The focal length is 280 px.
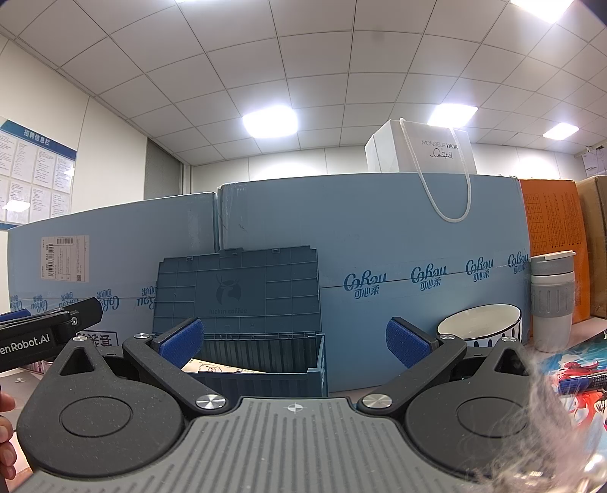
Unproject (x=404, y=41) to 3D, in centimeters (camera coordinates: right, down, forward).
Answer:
(91.9, -174.4, 172.4)

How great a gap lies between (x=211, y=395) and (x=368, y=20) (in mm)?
2371

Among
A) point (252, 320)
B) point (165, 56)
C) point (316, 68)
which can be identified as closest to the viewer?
point (252, 320)

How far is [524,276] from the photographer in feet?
1.078

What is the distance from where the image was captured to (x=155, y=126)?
2.848 m

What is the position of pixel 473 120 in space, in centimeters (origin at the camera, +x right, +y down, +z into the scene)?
(245.3, -178.5, 297.0)

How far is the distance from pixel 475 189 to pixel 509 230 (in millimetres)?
86

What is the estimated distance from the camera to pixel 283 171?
4065mm

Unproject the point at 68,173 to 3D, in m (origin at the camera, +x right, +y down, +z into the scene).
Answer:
(-1.921, -0.675, 1.794)

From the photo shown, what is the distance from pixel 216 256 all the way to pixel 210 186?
4.148 m

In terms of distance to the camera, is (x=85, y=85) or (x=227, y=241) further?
(x=85, y=85)

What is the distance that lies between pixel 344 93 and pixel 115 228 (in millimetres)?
2902

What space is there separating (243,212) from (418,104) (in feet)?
10.878

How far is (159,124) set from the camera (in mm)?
2834

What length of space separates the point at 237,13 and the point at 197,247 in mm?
1989

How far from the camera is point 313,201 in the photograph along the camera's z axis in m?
0.338

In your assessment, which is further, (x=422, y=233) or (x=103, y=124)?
(x=103, y=124)

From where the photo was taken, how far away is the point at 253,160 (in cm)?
414.5

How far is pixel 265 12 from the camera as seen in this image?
1444 mm

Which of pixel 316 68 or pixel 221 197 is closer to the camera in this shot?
pixel 221 197

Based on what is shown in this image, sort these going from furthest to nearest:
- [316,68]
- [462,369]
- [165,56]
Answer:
[316,68] > [165,56] > [462,369]

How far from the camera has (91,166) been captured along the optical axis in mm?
2090

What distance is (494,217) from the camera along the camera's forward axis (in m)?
0.336
